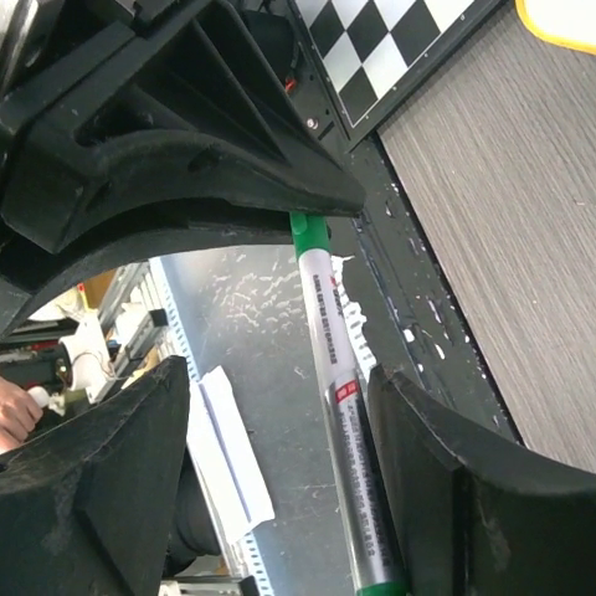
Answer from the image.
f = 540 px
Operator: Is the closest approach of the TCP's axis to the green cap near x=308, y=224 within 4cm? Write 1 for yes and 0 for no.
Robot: 1
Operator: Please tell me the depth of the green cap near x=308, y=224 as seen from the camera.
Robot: 16.5cm.
